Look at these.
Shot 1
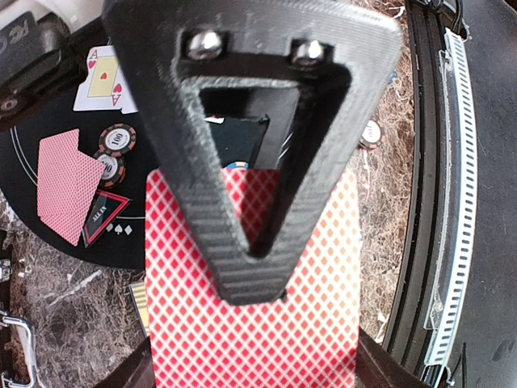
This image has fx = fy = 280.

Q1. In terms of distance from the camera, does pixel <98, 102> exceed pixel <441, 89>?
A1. No.

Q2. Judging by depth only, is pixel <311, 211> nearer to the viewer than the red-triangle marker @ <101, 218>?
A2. Yes.

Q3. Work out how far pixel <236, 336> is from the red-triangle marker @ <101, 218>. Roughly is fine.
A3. Roughly 0.23 m.

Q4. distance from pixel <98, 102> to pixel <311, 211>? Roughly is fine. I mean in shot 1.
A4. Roughly 0.29 m.

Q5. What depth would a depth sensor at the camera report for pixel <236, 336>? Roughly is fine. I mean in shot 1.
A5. Roughly 0.07 m.

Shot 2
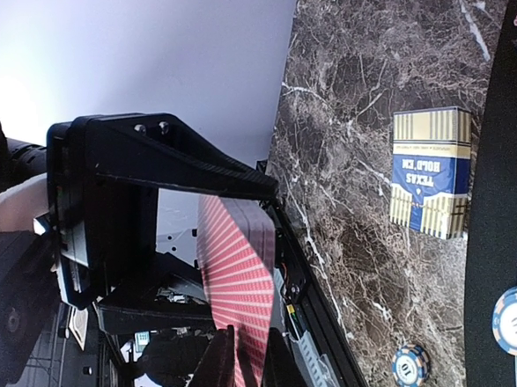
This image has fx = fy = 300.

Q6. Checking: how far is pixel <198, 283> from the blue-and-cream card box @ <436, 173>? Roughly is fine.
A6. Roughly 0.17 m.

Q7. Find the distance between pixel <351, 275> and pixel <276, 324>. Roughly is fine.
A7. Roughly 0.26 m.

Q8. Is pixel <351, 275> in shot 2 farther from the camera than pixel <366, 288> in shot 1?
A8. Yes.

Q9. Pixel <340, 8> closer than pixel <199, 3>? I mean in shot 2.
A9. Yes.

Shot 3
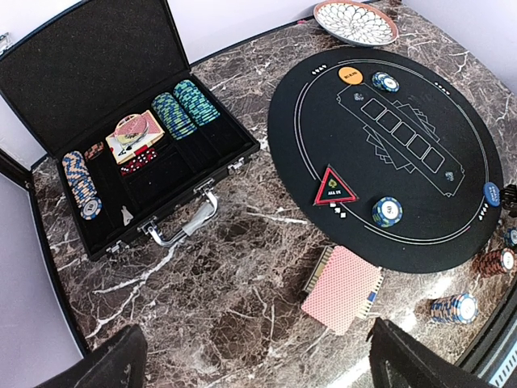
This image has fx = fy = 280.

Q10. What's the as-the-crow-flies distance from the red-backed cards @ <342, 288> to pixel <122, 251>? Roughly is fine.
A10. Roughly 0.30 m.

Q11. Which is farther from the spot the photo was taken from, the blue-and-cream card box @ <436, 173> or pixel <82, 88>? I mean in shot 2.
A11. Pixel <82, 88>.

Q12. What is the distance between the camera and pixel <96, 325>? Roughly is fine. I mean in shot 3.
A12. Roughly 0.33 m.

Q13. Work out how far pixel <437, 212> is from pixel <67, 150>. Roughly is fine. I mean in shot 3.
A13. Roughly 0.62 m.

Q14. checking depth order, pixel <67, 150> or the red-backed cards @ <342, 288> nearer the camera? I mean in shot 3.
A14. The red-backed cards @ <342, 288>.

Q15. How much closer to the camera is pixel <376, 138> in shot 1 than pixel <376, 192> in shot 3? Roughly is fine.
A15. 0.11 m.

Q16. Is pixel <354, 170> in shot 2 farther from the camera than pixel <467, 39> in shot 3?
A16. No.

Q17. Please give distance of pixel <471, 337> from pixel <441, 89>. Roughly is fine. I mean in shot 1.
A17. Roughly 0.36 m.

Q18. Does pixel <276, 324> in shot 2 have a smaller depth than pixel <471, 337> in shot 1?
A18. No.

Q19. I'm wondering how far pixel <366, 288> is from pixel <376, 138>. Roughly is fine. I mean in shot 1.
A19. Roughly 0.16 m.

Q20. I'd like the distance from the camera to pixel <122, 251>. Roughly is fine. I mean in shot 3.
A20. Roughly 0.37 m.

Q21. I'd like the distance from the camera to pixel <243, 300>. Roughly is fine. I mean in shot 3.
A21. Roughly 0.34 m.

